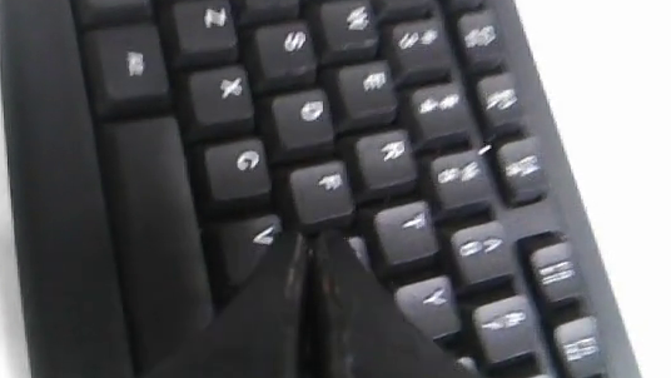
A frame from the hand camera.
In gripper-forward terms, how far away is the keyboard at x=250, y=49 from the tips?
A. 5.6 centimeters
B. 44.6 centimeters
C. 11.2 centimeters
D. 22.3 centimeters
A
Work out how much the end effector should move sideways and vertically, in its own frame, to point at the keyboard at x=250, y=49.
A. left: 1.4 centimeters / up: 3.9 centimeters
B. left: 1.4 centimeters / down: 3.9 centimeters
A
